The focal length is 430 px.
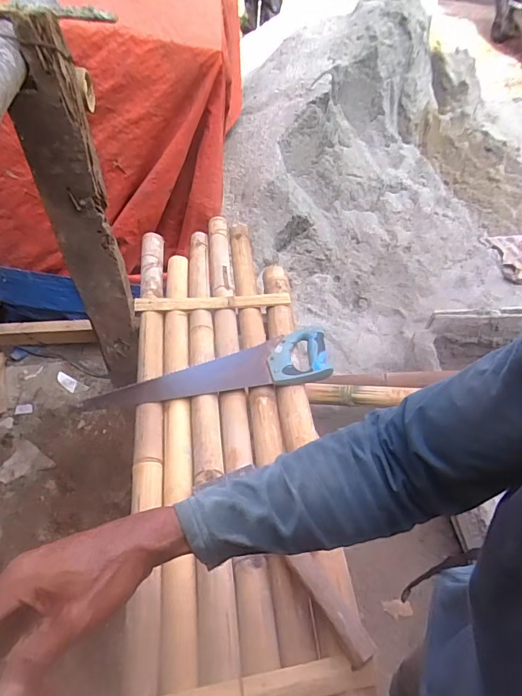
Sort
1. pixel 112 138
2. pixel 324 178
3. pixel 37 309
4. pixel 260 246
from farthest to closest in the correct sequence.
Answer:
pixel 324 178, pixel 260 246, pixel 37 309, pixel 112 138

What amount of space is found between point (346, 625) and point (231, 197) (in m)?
1.814

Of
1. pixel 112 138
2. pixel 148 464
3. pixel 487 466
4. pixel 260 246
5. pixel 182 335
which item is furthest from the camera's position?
pixel 260 246

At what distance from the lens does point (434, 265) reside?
232.4 centimetres

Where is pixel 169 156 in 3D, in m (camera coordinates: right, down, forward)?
(-0.267, -0.559, 1.267)

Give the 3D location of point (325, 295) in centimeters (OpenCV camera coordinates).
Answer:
(31.8, -25.8, 212.1)

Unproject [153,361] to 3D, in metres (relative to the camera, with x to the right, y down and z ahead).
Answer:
(-0.219, 0.028, 0.887)

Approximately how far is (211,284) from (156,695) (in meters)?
0.803

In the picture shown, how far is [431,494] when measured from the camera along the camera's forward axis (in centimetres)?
36.5

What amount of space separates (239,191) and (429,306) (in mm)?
1079

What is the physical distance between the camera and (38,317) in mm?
1763

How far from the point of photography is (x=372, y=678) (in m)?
0.544

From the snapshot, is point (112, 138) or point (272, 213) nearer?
point (112, 138)

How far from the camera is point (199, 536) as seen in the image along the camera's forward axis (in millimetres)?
351

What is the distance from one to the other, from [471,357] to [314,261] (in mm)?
872

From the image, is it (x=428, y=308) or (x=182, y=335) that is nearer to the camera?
(x=182, y=335)

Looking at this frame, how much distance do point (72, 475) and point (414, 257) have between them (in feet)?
6.321

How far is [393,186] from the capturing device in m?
2.426

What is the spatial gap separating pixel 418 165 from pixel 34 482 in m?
2.517

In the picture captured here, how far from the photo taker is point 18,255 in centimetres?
155.8

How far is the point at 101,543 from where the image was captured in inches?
12.79

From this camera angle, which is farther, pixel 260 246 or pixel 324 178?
pixel 324 178

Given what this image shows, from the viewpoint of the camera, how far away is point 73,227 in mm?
751
